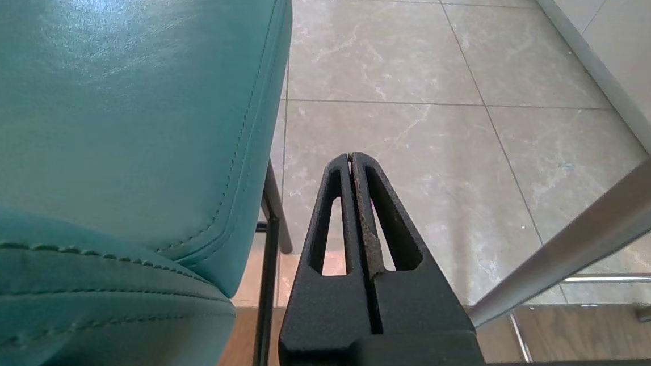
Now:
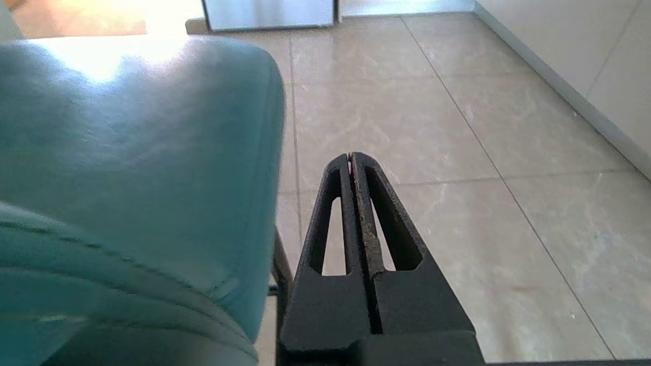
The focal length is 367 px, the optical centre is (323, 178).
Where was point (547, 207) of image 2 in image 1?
[522, 136]
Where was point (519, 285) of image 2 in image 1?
[480, 198]
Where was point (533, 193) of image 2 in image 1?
[511, 121]
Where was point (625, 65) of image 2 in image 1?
[625, 1]
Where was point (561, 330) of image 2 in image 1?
[510, 237]
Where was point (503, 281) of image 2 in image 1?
[466, 193]
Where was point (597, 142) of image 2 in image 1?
[584, 81]
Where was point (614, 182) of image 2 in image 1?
[591, 119]
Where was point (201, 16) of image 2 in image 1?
out of view
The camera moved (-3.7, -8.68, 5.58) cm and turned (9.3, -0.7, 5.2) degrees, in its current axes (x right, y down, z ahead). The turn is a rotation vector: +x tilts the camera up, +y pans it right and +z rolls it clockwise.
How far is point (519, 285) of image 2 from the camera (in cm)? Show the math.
In image 1: (480, 198)
Lens distortion: small
With the camera's turn undone = (480, 198) rotated by (-9.3, 0.7, -5.2) degrees = (492, 244)
Parallax in y = 244 - 285 = -41 px
Pixels from centre = 244 - 178 = 66 px
Depth = (focal length × move down - pixels from centre × move ahead) / parallax = (367 × (-8.68) - 66 × 5.58) / (-41) = (-3185.56 - 368.28) / (-41) = -3553.84 / (-41) = 86.7 cm
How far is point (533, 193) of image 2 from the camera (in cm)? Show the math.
In image 1: (511, 121)
Lens distortion: small
With the camera's turn undone = (511, 121) rotated by (-9.3, 0.7, -5.2) degrees = (511, 164)
Parallax in y = 164 - 193 = -29 px
Pixels from centre = 164 - 178 = -14 px
Depth = (focal length × move down - pixels from centre × move ahead) / parallax = (367 × (-8.68) - (-14) × 5.58) / (-29) = (-3185.56 - (-78.12)) / (-29) = -3107.44 / (-29) = 107.2 cm
